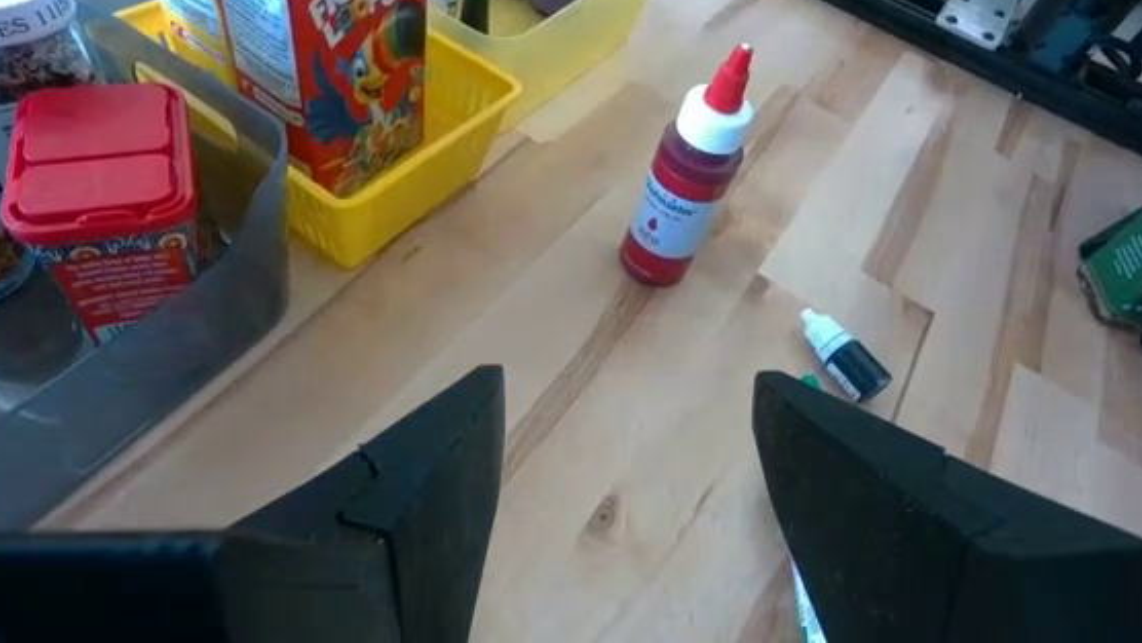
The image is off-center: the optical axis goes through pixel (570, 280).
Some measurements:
What is the position of the small red-bodied bottle expressed in the camera frame? Axes: x forward, y left, z up. Answer in inches.
(10.2, -2.0, 1.9)
